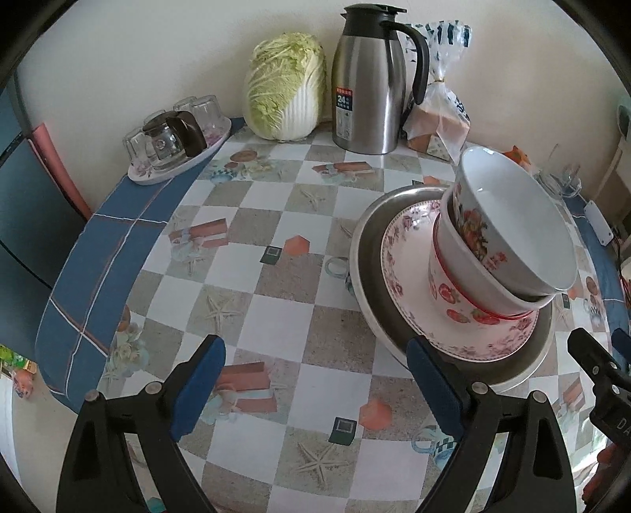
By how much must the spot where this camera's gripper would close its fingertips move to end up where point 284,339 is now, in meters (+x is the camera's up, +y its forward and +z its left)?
(-0.032, 0.098, 0.029)

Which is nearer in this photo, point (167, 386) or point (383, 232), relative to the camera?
point (167, 386)

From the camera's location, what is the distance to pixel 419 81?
23.8 centimetres

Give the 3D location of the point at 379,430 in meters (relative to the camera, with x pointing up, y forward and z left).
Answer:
(-0.142, 0.177, -0.058)

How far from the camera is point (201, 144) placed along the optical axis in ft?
1.274

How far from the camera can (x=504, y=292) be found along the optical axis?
0.346ft

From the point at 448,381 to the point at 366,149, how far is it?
40.0cm

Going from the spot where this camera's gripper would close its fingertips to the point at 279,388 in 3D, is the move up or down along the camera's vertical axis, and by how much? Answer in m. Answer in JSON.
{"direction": "down", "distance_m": 0.073}

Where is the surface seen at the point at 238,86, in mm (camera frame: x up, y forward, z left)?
(442, 433, 181)

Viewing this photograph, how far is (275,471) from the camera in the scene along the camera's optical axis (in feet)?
0.525

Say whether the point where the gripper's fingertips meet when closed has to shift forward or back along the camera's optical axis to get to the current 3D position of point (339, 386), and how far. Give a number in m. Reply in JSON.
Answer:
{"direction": "forward", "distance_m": 0.071}

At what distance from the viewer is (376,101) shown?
0.305 m

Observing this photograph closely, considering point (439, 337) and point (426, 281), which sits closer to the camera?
point (439, 337)

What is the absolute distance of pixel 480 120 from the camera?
1.238 ft

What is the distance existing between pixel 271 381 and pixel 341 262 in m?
0.148

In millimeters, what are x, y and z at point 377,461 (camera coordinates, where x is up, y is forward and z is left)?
(-168, 161, -56)

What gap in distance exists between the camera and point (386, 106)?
31.2 centimetres

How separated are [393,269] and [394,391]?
0.114 m

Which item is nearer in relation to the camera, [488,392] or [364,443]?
[488,392]

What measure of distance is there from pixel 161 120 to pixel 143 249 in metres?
0.264

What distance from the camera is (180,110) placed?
0.411 m

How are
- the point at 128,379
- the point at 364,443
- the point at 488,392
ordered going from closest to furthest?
the point at 488,392 < the point at 364,443 < the point at 128,379

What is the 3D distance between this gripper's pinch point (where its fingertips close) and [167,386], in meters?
0.082

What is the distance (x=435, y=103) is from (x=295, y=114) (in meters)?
0.240

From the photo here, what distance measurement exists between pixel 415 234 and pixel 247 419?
0.825 feet

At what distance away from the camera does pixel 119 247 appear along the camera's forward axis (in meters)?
0.309

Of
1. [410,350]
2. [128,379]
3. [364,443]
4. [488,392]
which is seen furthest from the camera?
[128,379]
